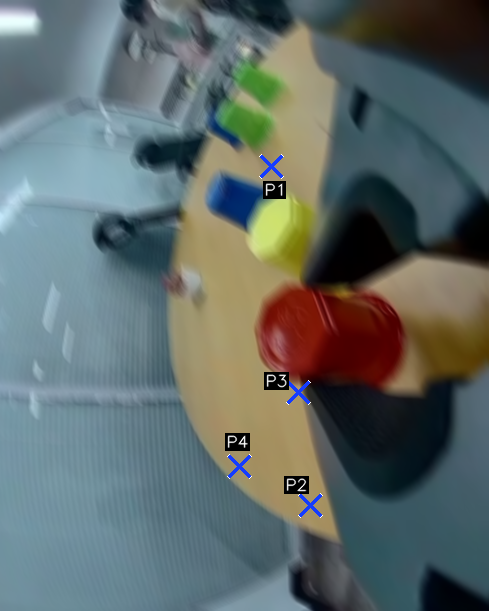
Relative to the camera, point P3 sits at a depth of 182 mm.
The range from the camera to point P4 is 223 mm.
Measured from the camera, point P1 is 278 mm away.
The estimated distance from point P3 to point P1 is 311 mm.
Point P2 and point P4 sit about 124 mm from each other.
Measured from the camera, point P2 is 131 mm away.
